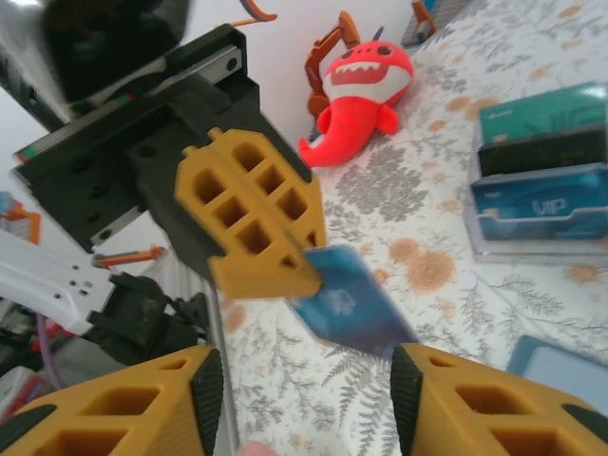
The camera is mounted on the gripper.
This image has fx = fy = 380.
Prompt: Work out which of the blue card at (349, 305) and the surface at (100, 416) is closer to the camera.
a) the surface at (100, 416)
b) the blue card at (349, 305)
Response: a

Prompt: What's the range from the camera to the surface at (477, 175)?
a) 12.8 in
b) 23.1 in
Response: a

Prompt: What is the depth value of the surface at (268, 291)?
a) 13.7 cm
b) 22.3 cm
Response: a

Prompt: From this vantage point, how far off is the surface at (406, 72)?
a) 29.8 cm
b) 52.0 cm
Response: b

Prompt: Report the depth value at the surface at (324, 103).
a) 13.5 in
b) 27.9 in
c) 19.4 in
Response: b

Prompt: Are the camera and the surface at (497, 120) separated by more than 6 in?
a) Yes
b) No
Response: a

